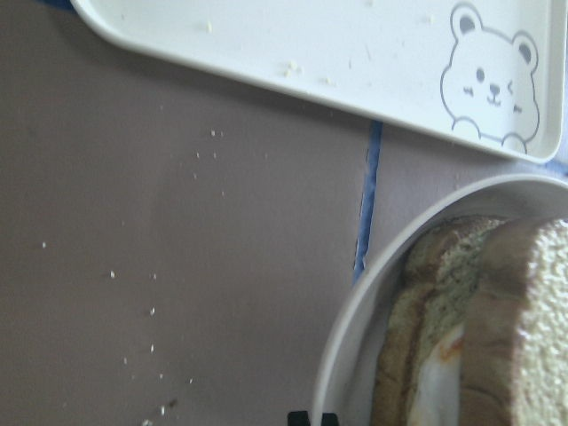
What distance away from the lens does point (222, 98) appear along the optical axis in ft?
0.752

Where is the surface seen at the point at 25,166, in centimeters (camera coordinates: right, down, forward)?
(-12.0, -2.3, 19.0)

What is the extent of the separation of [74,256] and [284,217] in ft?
0.368

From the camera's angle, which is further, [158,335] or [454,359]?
[158,335]

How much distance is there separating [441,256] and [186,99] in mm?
151

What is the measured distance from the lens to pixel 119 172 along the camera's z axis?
0.207 m

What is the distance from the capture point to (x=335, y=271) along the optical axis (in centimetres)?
25.8

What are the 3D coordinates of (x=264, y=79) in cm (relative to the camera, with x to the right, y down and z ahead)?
(-1.1, -7.7, 23.5)

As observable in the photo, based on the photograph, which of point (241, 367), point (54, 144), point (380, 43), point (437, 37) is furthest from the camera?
point (437, 37)

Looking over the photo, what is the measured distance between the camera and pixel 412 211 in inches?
11.19

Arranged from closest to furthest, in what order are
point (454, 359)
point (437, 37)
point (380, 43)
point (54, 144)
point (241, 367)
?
point (454, 359), point (54, 144), point (241, 367), point (380, 43), point (437, 37)

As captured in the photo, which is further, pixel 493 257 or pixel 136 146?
pixel 136 146

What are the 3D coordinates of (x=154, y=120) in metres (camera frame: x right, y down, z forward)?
(-0.067, -0.049, 0.214)

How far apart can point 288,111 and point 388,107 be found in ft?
0.236

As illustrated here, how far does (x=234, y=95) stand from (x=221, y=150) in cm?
3.2

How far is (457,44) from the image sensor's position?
30.3 cm

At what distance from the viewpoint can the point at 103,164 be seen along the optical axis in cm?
20.4

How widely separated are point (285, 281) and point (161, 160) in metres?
0.098

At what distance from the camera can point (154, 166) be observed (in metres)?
0.214

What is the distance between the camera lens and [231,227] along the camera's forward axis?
230mm

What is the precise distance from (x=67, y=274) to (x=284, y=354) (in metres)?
0.125

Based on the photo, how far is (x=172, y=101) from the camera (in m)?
0.218

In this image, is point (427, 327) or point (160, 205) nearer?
point (427, 327)
